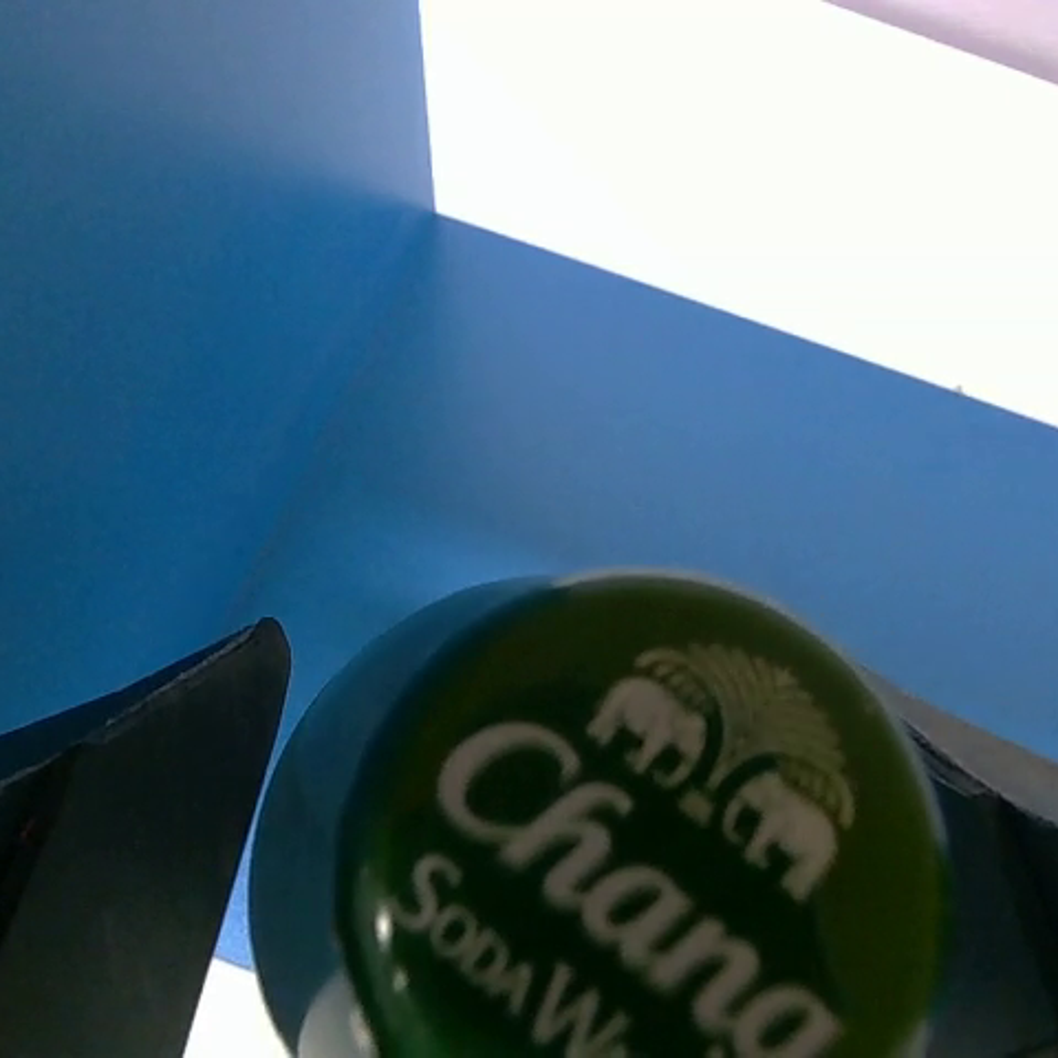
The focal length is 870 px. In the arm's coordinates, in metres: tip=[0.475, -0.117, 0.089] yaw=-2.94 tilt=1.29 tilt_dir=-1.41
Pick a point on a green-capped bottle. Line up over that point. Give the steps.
Green-capped bottle: pixel (545, 909)
Spot straight below the gripper: (514, 706)
Gap right in the image ≈ -0.004 m
Gap up in the image ≈ -0.043 m
Image right, in the arm's axes = (cos(yaw), sin(yaw)) = (cos(-2.94), sin(-2.94)) = (-0.980, -0.200)
Image up, in the arm's axes = (-sin(yaw), cos(yaw)) = (0.200, -0.980)
Move = gap right × image right + gap up × image up = -0.004 × (-0.980, -0.200) + (-0.043) × (0.200, -0.980) = (-0.005, 0.043) m
Target = tip + move = (0.475, -0.117) + (-0.005, 0.043) = (0.470, -0.074) m
Distance to move = √((-0.005)² + 0.043²) = 0.043 m
Already lined up (within 0.02 m)? 0.043 ≥ 0.02, so no
